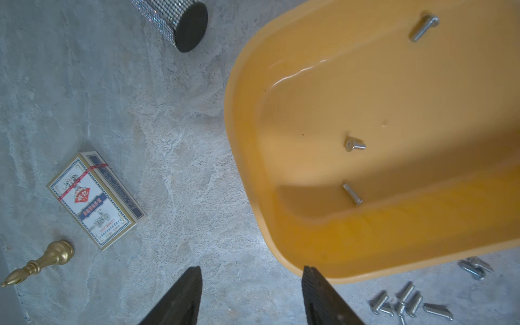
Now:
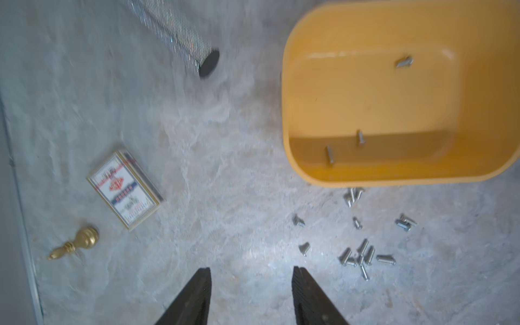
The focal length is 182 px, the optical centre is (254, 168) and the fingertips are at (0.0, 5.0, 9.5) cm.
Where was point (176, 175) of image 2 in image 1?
[158, 184]
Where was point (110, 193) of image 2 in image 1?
[75, 206]
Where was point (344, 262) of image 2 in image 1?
[376, 309]
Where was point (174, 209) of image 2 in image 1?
[157, 226]
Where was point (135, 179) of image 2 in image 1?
[104, 190]
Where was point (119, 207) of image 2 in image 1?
[88, 223]
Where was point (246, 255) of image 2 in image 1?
[246, 286]
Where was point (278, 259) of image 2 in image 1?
[286, 294]
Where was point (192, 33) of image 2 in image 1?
out of view
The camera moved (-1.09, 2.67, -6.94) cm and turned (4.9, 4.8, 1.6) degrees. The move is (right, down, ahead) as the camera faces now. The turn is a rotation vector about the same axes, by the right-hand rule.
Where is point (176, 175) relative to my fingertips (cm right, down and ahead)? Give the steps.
In image 1: (158, 184)
Lens distortion: small
Corrected for the turn = (158, 184) rotated by (-4.9, -4.8, -1.6) degrees = (137, 204)
Parallax in x = 137 − 176 = -39 px
Pixels from centre = 137 − 254 = -117 px
Depth = (focal length × move right − pixels from centre × move ahead) / parallax = (182 × (-1.09) − (-117) × (-6.94)) / (-39) = (-198.38 − 811.98) / (-39) = -1010.36 / (-39) = 25.9 cm
Right of the camera = (x − centre x) × depth / focal length = (176 − 254) × 25.9 / 182 = -11.1 cm
Down from the camera = (y − centre y) × depth / focal length = (175 − 168) × 25.9 / 182 = 1.0 cm
From the fingertips = (right, down, depth) − fingertips = (-11.1, 1.0, 25.9) − (0.0, 5.0, 9.5) = (-11.1, -4.0, 16.4) cm
Is that point where the fingertips would close? no
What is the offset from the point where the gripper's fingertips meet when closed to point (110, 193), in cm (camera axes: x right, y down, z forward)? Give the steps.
In image 1: (75, 206)
Lens distortion: small
Corrected for the turn = (75, 206) rotated by (-4.9, -4.8, -1.6) degrees = (39, 233)
Parallax in x = 39 − 110 = -71 px
Pixels from centre = 39 − 254 = -215 px
Depth = (focal length × move right − pixels from centre × move ahead) / parallax = (182 × (-1.09) − (-215) × (-6.94)) / (-71) = (-198.38 − 1492.1) / (-71) = -1690.48 / (-71) = 23.8 cm
Right of the camera ≈ -18.9 cm
Down from the camera ≈ 3.1 cm
From the fingertips = (right, down, depth) − fingertips = (-18.9, 3.1, 23.8) − (0.0, 5.0, 9.5) = (-18.9, -1.9, 14.3) cm
Is that point where the fingertips would close? no
